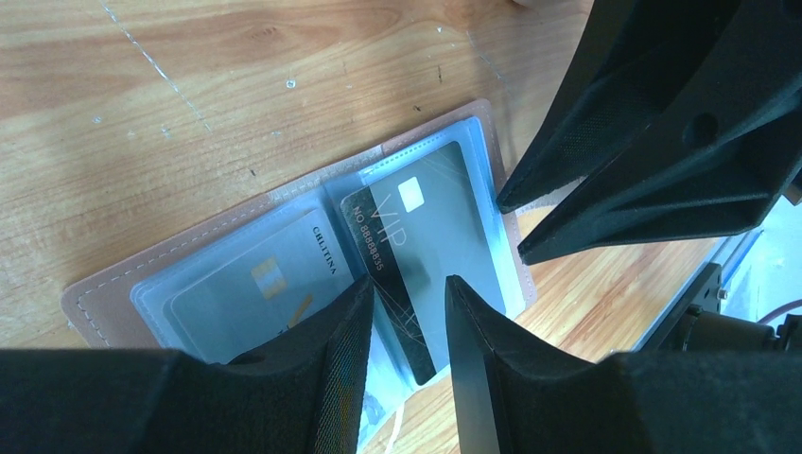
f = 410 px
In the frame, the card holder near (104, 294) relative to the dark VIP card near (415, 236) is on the left.
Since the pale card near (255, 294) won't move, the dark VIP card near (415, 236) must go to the left in the image to meet it.
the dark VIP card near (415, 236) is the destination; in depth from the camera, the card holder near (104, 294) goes farther
